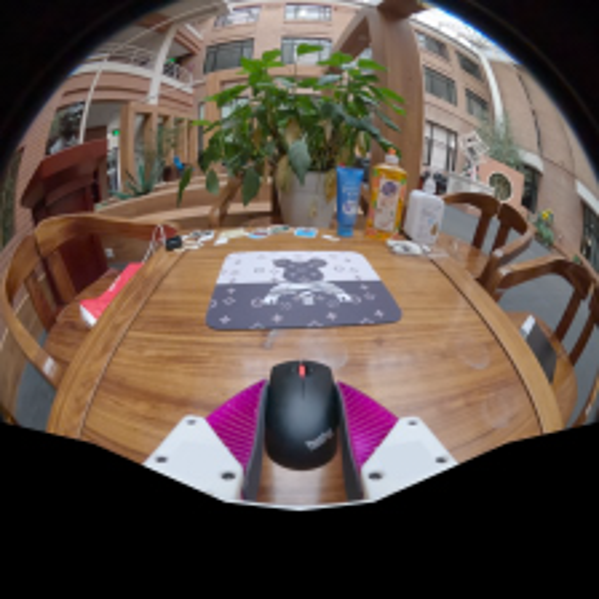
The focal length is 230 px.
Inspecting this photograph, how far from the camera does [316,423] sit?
0.12m

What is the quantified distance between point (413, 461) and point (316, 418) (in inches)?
2.66

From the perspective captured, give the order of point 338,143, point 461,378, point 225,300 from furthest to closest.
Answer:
point 338,143 → point 225,300 → point 461,378

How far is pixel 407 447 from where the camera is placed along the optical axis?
2.98 inches

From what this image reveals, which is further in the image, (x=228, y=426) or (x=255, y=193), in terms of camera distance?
(x=255, y=193)

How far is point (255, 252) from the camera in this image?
1.401 ft

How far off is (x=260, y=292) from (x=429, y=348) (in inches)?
9.14

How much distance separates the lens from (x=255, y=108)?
1.949 ft

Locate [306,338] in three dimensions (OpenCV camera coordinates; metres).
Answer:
(0.007, 0.044, 0.258)

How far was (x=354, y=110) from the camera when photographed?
30.43 inches

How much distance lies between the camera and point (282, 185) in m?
0.83

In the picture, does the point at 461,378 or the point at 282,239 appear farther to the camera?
the point at 282,239

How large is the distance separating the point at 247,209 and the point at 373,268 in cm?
133.4

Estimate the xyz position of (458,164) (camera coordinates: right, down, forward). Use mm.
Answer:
(4920, -4164, 5001)

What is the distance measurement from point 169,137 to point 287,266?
6.14 meters

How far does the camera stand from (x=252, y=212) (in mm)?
1468

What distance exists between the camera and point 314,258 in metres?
0.41

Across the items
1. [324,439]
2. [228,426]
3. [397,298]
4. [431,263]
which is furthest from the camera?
[431,263]

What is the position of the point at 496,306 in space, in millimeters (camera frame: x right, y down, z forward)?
(362, 14, 314)

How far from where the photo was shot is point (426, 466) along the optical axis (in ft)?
0.20

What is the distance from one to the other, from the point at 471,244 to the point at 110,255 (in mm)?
2789

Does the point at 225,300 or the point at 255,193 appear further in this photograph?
the point at 255,193

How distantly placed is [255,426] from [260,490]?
0.08m
